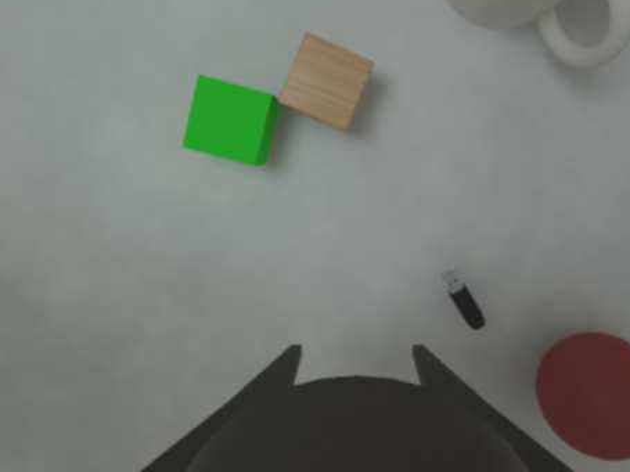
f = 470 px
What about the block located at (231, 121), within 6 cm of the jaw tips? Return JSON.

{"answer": false}

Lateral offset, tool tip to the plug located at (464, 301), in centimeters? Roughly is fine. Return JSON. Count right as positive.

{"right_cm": 6}

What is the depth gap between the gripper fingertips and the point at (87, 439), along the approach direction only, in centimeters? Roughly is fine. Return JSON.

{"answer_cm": 11}

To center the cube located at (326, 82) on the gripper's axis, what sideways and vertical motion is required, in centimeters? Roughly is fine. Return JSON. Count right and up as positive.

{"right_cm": -2, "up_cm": 11}

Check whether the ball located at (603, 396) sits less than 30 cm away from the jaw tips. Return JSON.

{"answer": true}

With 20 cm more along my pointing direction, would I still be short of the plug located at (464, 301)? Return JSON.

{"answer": false}

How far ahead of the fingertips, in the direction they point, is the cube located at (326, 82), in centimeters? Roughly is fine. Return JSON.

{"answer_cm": 7}

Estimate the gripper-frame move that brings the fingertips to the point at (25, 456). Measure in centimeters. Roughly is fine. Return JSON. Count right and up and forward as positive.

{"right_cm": -21, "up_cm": -12, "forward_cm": 11}

